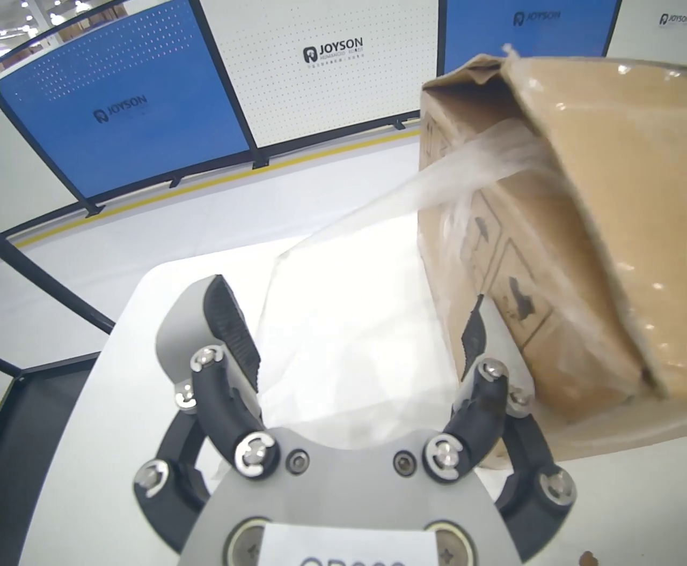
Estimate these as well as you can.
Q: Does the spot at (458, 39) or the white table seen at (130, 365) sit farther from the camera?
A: the spot at (458, 39)
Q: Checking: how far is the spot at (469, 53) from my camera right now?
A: 1.7 metres
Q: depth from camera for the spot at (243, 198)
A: 1.7 metres
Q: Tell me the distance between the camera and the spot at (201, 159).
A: 1.9 metres
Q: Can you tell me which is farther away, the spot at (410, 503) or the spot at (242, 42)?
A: the spot at (242, 42)
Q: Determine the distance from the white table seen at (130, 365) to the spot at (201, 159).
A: 2.2 metres
